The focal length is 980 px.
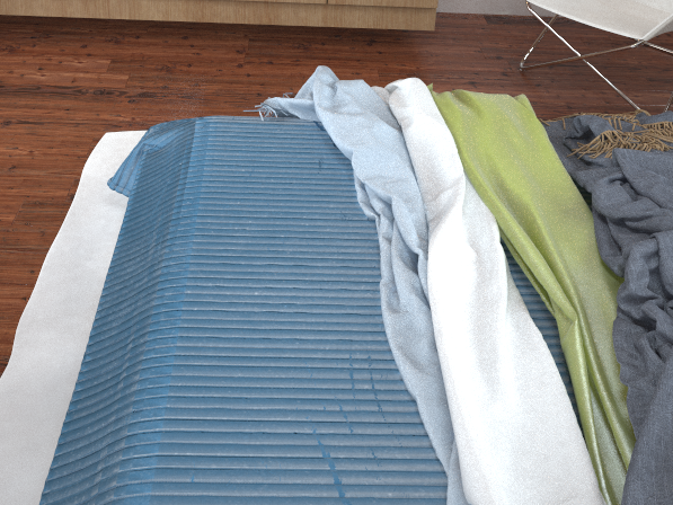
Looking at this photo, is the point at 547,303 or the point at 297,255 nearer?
the point at 547,303

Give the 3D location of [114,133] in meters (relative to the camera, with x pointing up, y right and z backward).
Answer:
(0.38, -0.73, -3.21)

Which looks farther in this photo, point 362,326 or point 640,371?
point 362,326

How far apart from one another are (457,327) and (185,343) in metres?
0.51

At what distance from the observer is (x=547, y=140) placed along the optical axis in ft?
8.24

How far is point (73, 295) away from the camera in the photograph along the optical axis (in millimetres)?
2484

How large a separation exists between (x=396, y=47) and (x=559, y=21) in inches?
34.8

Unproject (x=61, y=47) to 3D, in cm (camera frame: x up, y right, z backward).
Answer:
(80, -109, -381)

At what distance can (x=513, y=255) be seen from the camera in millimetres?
2132

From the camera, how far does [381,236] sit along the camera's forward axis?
217 centimetres

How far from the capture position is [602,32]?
4.31 meters

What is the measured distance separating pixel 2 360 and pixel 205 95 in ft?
4.87

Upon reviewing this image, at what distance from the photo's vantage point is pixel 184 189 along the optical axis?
2.37 metres

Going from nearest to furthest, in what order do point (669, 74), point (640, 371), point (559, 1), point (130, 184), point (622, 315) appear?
point (640, 371) < point (622, 315) < point (130, 184) < point (559, 1) < point (669, 74)

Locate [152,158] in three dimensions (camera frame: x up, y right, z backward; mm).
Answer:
(248, -491, -2631)

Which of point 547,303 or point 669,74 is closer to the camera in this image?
point 547,303

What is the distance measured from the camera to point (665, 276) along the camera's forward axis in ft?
6.17

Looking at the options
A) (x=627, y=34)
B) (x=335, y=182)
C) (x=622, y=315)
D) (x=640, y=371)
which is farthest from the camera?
(x=627, y=34)

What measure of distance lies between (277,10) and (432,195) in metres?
1.73

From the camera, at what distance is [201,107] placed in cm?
343

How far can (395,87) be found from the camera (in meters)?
2.77

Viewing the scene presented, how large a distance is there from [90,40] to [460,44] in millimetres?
1536

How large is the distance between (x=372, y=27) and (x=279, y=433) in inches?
96.1
